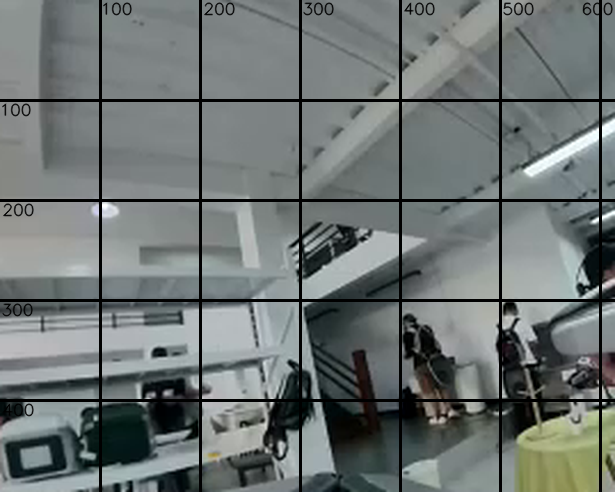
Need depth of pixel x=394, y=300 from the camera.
19 ft

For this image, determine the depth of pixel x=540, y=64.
7 ft

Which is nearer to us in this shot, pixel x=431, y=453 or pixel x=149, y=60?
pixel x=149, y=60

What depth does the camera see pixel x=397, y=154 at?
10 ft

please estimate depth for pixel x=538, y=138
9 ft

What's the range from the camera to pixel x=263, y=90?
7 ft

